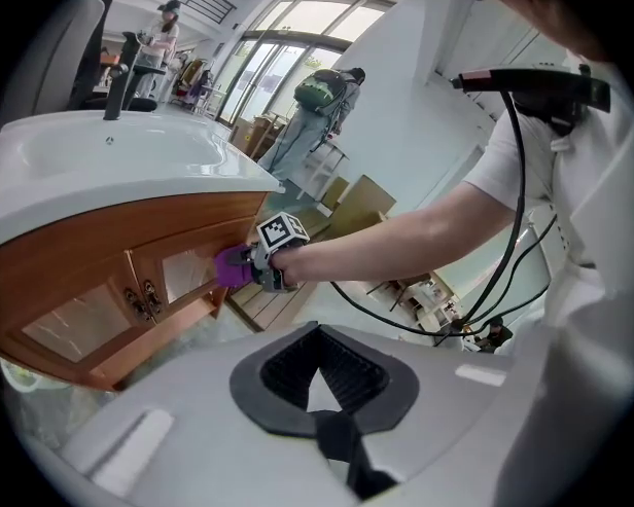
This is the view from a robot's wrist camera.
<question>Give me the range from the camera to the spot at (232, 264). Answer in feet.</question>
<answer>1.1</answer>
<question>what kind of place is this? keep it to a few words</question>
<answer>a bright indoor room</answer>
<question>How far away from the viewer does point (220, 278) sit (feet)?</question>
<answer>1.1</answer>
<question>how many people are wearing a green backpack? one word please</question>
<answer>one</answer>
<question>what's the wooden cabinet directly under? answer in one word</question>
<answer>sink</answer>
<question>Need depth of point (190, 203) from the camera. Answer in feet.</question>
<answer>0.6</answer>
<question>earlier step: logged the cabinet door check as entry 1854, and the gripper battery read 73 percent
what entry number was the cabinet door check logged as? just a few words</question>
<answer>entry 1854</answer>
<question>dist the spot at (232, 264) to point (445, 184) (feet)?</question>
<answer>9.0</answer>
